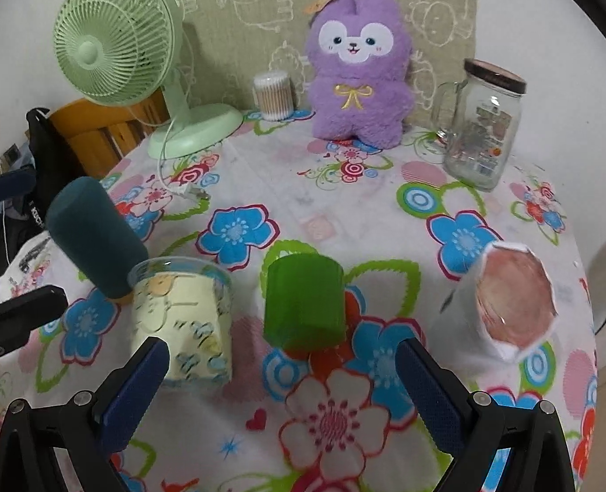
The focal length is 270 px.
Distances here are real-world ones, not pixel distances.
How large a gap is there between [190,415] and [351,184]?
25.6 cm

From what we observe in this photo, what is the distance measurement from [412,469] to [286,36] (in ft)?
1.683

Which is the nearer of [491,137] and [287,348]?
[287,348]

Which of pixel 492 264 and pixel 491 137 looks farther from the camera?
pixel 491 137

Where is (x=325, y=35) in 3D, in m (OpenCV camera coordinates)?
(0.033, -0.259, 0.260)

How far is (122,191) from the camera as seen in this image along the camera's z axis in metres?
0.328

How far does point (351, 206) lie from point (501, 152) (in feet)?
0.585

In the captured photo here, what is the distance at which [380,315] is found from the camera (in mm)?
184

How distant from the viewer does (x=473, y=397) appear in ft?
0.208

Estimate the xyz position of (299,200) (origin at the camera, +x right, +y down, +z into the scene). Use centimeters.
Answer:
(-0.3, -4.5, 26.8)

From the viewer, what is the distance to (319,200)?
26.7 cm

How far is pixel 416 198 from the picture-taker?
259 millimetres

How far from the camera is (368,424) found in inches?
5.36

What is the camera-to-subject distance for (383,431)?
0.132 meters

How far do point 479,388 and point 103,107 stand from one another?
83.5 cm

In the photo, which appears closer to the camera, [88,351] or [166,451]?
[166,451]

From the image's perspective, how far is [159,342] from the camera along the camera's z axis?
0.096 meters
